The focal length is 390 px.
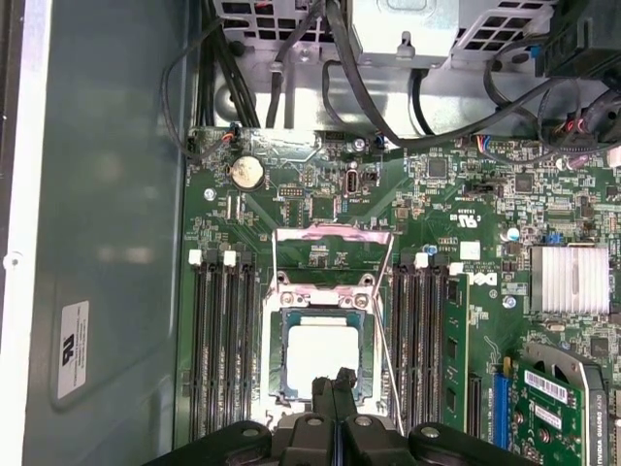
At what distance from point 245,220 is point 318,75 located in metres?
0.114

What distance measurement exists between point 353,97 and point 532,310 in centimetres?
18.5

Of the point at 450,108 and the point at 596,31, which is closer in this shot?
the point at 596,31

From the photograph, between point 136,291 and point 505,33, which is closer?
point 136,291

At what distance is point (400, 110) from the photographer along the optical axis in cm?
26.8

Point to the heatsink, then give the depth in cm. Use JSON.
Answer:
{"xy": [570, 278], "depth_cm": 24.3}

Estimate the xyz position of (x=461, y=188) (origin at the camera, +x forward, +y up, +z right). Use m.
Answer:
(0.253, 0.033, 0.100)

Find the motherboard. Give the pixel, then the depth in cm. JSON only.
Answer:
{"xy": [320, 208], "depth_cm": 24.9}

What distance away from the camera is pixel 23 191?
94 millimetres

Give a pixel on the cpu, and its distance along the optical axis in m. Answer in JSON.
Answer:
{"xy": [320, 354], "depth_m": 0.236}

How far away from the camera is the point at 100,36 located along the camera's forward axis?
14.2 cm

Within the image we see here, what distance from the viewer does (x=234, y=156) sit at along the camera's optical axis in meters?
0.249

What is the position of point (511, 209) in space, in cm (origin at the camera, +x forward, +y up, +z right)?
(25.3, 1.9, 13.4)

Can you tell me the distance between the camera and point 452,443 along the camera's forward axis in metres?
0.096

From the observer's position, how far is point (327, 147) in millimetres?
251

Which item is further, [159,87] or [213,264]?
[213,264]

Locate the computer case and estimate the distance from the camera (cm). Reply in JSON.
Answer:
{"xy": [117, 194], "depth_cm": 16.2}

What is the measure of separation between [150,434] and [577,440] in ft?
0.716

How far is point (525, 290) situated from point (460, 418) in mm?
94

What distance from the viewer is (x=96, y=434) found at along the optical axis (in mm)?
150

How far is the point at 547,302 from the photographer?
9.52 inches
